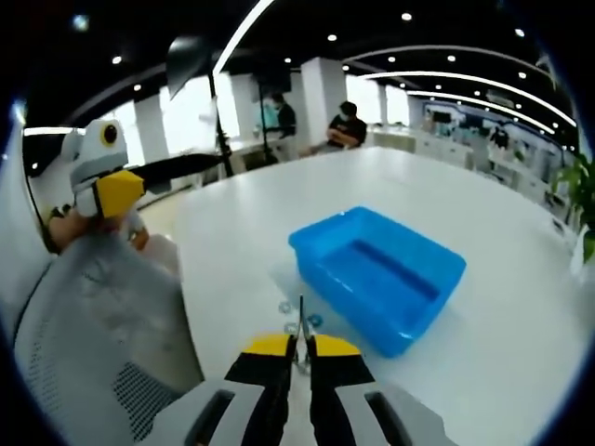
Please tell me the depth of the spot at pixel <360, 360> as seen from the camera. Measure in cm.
The photo places the spot at pixel <360, 360> at a depth of 7.3 centimetres.

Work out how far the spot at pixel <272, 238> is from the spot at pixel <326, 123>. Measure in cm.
A straight line from the spot at pixel <272, 238> to the spot at pixel <326, 123> would be 344.7 centimetres long.

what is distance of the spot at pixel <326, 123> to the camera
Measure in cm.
The spot at pixel <326, 123> has a depth from the camera of 305.4 centimetres.

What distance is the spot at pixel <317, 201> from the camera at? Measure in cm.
The spot at pixel <317, 201> is at a depth of 43.5 centimetres.

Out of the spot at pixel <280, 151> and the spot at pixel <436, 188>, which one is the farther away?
Between the spot at pixel <280, 151> and the spot at pixel <436, 188>, the object deeper in the scene is the spot at pixel <280, 151>.

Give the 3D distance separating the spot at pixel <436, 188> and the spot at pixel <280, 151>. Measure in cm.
The spot at pixel <436, 188> and the spot at pixel <280, 151> sit about 197.9 centimetres from each other.

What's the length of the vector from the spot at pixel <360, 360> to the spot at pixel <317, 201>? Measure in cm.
As the crow flies, the spot at pixel <360, 360> to the spot at pixel <317, 201> is 38.8 centimetres.

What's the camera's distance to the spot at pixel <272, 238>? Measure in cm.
The photo places the spot at pixel <272, 238> at a depth of 32.6 centimetres.

